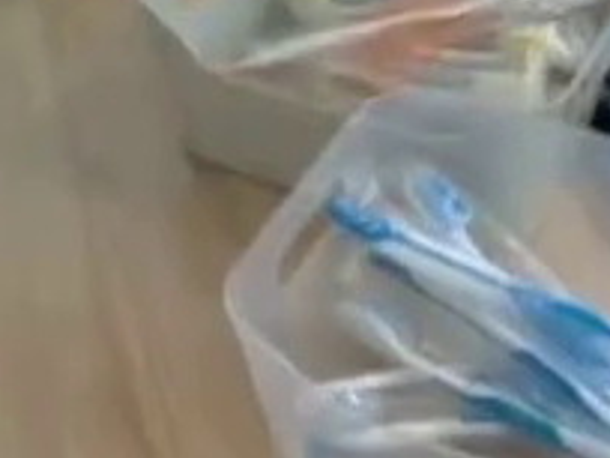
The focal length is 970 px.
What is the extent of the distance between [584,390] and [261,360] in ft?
0.356

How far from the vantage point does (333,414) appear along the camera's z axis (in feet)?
1.060

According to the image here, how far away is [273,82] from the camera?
0.465 meters

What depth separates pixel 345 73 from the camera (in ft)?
1.469

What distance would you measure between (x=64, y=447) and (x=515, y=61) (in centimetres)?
22.9

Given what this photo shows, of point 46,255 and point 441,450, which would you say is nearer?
point 441,450

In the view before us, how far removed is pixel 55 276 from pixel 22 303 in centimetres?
1.9

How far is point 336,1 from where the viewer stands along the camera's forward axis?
0.518m

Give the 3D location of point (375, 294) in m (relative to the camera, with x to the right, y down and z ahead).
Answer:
(0.028, 0.026, 0.373)

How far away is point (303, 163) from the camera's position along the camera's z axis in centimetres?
43.9

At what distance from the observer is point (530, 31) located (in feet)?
1.325

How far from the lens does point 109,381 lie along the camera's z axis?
1.248 feet

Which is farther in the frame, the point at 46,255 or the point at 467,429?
the point at 46,255

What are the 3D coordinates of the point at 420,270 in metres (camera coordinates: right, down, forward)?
(0.043, 0.016, 0.353)

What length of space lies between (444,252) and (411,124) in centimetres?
5.3

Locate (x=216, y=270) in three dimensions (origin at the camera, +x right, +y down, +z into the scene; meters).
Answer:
(-0.036, 0.019, 0.424)

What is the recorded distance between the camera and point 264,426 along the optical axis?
1.183ft

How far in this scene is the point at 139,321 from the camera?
0.403 metres

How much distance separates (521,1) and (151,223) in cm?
19.0
